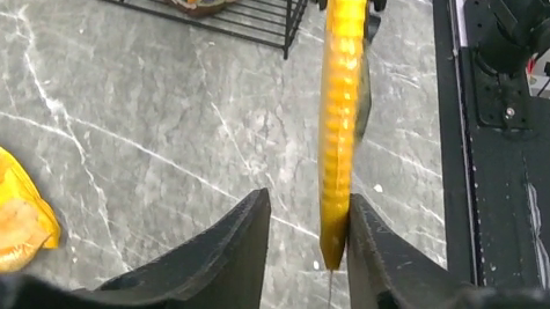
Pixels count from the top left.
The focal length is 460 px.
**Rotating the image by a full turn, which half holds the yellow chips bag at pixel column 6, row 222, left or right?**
left

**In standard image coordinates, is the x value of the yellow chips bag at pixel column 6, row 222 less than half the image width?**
yes

